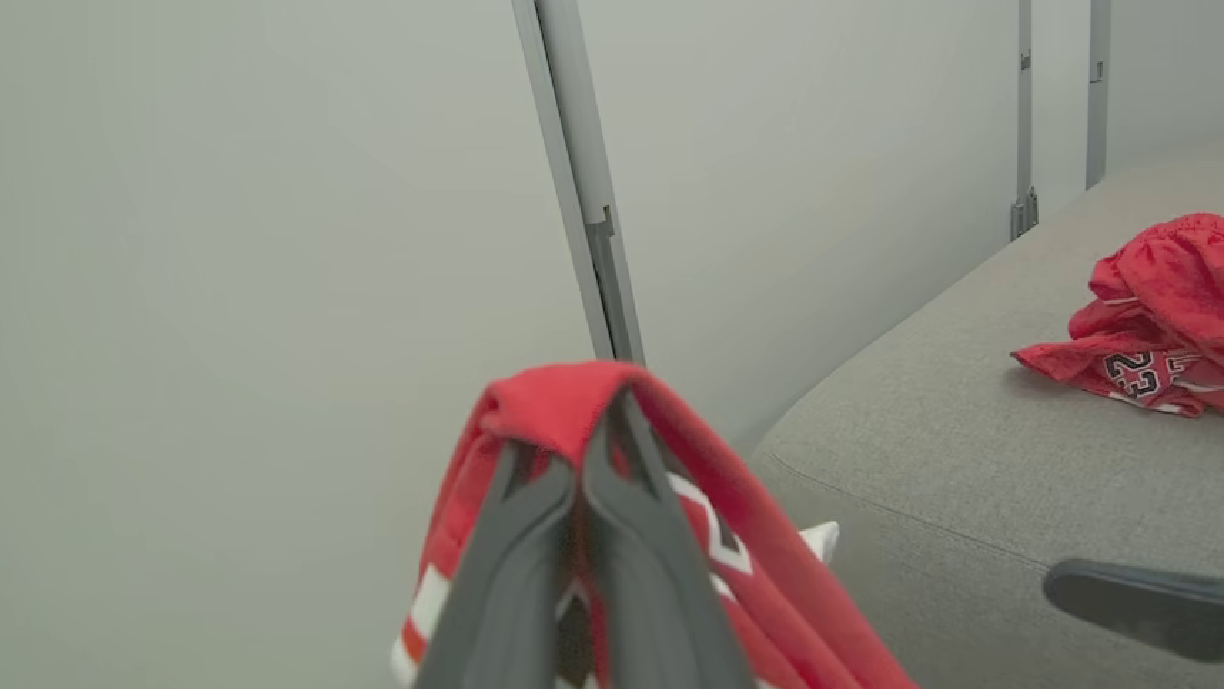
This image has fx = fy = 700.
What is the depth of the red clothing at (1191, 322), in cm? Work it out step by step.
True size ≈ 12.9 cm
Endpoints: (1167, 412), (1221, 216)
Size in the image = √((1221 − 1167)² + (412 − 216)²) = 203 px
Depth = focal length × true size ÷ size in the image = 700 × 12.9 ÷ 203 = 44.5 cm
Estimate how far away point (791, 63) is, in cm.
92.0
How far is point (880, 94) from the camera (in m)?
1.065
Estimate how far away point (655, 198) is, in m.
0.812
